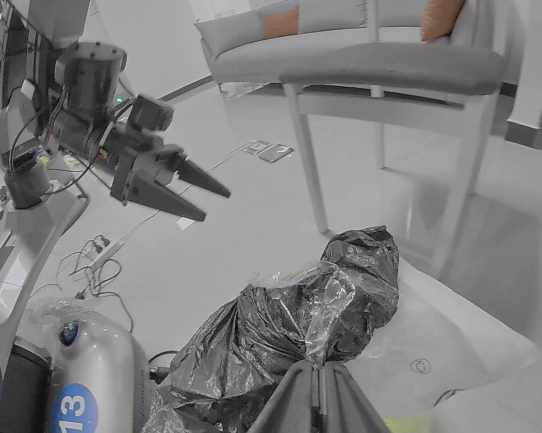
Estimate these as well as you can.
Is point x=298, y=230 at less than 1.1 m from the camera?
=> Yes.
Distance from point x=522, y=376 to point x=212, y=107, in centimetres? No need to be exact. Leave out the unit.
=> 259
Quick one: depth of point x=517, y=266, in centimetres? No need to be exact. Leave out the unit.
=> 41
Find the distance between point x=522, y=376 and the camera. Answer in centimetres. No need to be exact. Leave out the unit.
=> 26
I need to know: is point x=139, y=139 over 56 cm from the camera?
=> No.
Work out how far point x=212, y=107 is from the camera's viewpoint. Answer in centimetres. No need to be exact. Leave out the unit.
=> 226
